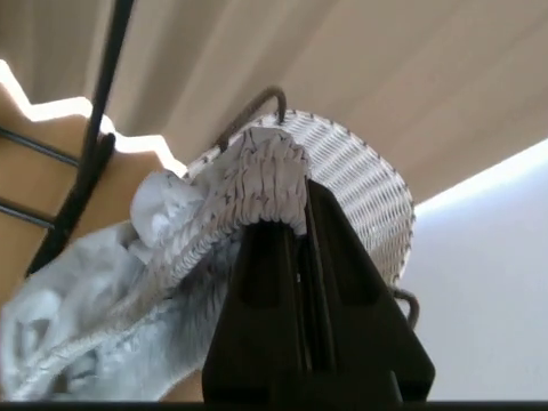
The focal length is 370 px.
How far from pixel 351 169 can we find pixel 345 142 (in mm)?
71

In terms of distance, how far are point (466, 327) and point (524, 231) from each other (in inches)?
9.02

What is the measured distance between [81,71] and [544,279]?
1.004 meters

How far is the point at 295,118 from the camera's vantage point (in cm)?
60.4

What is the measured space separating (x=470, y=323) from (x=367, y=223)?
31.5 centimetres

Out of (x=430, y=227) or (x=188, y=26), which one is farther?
(x=430, y=227)

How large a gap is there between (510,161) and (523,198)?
0.096 meters

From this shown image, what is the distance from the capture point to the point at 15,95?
30.57 inches

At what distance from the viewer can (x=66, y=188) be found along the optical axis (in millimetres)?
769

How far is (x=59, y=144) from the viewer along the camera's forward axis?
784mm

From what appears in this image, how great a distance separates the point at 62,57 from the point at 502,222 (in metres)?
0.981

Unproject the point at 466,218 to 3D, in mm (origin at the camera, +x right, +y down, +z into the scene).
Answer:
(448, 31, 875)

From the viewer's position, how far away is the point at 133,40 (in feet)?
2.363

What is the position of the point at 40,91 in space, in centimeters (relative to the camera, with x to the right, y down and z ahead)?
(-50.8, -24.8, 80.4)

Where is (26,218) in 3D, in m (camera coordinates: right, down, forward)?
(-0.466, 0.025, 0.695)

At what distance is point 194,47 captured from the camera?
72.8 centimetres

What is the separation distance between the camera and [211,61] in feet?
2.482

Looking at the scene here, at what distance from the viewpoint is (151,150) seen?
2.960 feet

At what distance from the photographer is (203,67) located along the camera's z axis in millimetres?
772
